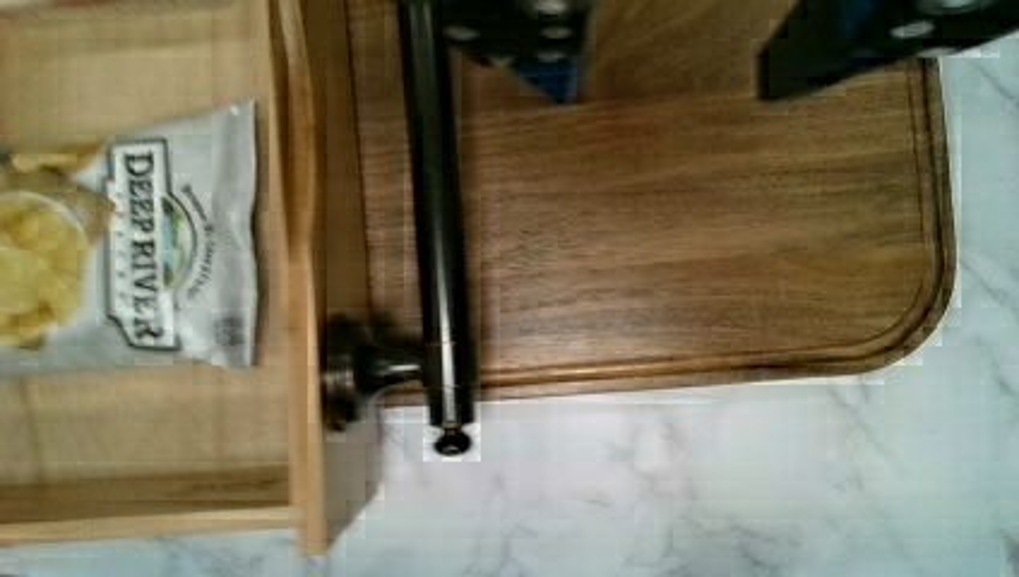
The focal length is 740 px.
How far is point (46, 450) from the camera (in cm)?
37.8
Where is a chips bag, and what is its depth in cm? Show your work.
Position in the image: (128, 282)
Opposite edges: (123, 135), (132, 363)
Apparent size = √((132 − 123)² + (363 − 135)²) = 228 px
Physical size ≈ 10.8 cm
Depth = focal length × physical size / apparent size = 740 × 10.8 / 228 = 35.1 cm
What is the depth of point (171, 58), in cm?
38.0
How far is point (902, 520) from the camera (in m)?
0.383
